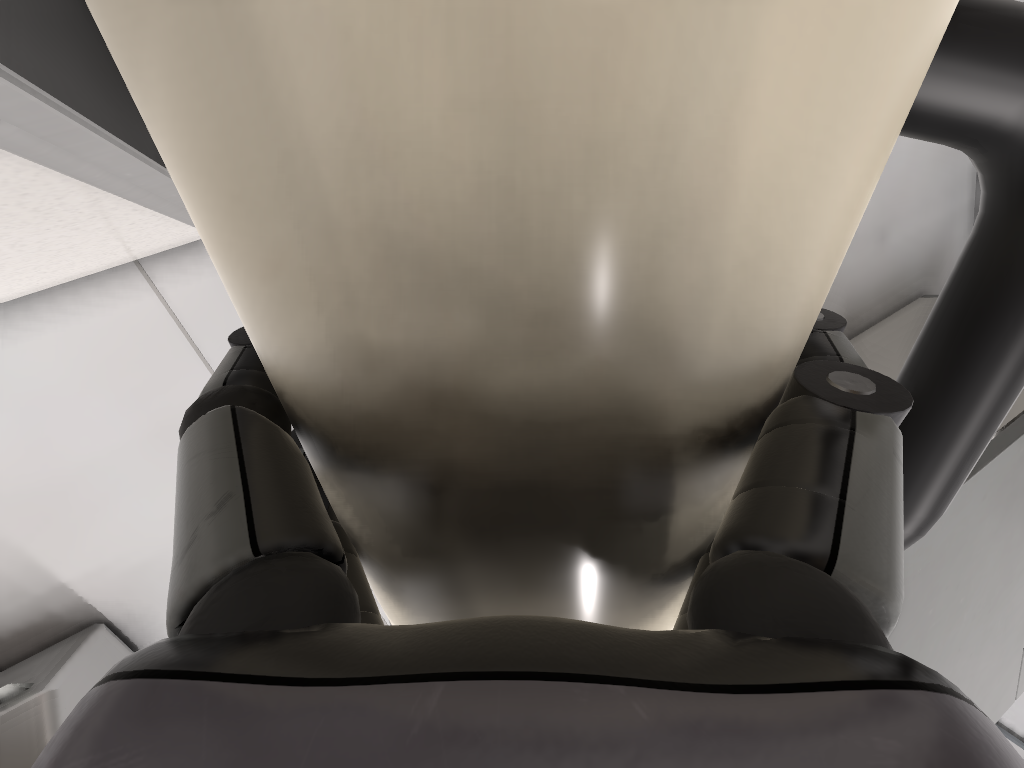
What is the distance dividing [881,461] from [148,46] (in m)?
0.107

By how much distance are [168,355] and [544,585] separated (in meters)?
0.548

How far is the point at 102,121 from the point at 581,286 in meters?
0.300

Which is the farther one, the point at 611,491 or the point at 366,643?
the point at 611,491

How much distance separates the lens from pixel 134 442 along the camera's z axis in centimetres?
44.0

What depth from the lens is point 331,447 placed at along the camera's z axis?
6.8 cm

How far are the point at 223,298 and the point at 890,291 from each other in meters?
1.308

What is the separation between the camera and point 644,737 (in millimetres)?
26

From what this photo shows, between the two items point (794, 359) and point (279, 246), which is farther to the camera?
point (794, 359)

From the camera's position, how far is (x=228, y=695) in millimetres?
29

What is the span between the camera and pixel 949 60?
73 mm

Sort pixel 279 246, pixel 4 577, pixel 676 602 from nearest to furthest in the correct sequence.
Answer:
pixel 279 246 < pixel 676 602 < pixel 4 577

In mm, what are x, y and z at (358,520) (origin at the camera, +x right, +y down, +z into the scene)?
(-33, 29, 80)

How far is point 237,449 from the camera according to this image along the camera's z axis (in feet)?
0.199

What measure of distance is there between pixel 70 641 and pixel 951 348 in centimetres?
79.7

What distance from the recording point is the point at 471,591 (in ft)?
0.248

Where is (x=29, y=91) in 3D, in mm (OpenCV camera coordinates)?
(-199, -121, 154)

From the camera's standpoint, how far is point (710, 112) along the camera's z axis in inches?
1.42

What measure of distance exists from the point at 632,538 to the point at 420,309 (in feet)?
0.181

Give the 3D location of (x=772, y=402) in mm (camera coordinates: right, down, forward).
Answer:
(49, 3, 70)

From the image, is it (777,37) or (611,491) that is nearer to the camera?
(777,37)

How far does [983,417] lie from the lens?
9.9cm

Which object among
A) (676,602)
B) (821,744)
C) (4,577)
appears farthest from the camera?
(4,577)
